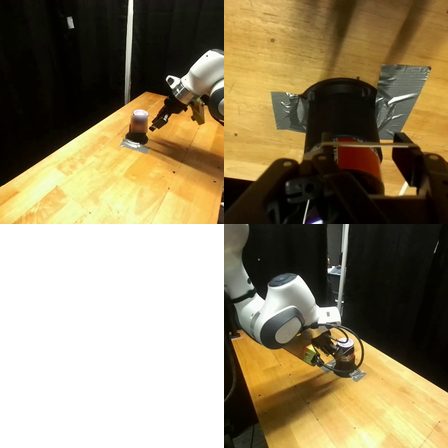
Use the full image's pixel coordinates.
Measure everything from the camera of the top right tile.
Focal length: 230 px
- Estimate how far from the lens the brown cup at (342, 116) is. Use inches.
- 8.9 inches
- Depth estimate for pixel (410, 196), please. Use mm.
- 100 millimetres
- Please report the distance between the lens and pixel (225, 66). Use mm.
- 234 millimetres
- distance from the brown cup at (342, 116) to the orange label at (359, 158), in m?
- 0.048 metres
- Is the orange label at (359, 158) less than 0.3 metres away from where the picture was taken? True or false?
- True
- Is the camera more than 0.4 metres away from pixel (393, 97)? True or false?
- False
